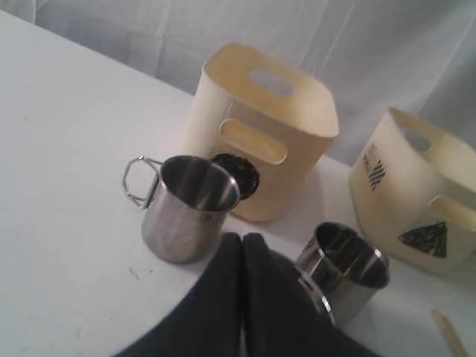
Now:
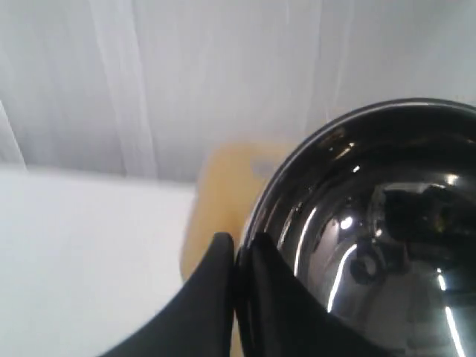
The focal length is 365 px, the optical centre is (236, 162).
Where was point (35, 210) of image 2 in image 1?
[41, 59]
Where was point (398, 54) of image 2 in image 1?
[380, 35]
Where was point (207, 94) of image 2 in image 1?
[222, 19]
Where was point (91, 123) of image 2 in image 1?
[110, 13]
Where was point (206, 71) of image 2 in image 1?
out of view
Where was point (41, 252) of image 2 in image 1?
[44, 86]
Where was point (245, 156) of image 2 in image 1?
[248, 64]
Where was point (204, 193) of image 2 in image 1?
[215, 65]
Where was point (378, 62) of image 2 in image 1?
[364, 37]
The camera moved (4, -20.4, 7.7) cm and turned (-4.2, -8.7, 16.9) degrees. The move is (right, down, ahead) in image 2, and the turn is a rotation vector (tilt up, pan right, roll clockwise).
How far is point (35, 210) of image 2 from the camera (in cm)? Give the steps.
Match in image 1: (41, 59)
Lens distortion: small
With the camera's turn undone = (41, 59) rotated by (4.2, 8.7, -16.9) degrees = (81, 89)
Shift in y = 89 − 210 = -121 px
Pixels from centre = 89 − 162 = -73 px
Depth = (focal length × move down − pixels from centre × move ahead) ÷ shift = (365 × (-20.4) − (-73) × 7.7) ÷ (-121) = (-7446 − (-562.1)) ÷ (-121) = -6883.9 ÷ (-121) = 56.9 cm
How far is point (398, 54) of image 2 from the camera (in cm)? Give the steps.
Match in image 1: (380, 35)
Lens distortion: small
With the camera's turn undone = (380, 35) rotated by (4.2, 8.7, -16.9) degrees = (401, -55)
Shift in y = -55 − 54 = -109 px
Pixels from centre = -55 − 162 = -217 px
Depth = (focal length × move down − pixels from centre × move ahead) ÷ shift = (365 × (-20.4) − (-217) × 7.7) ÷ (-109) = (-7446 − (-1670.9)) ÷ (-109) = -5775.1 ÷ (-109) = 53.0 cm
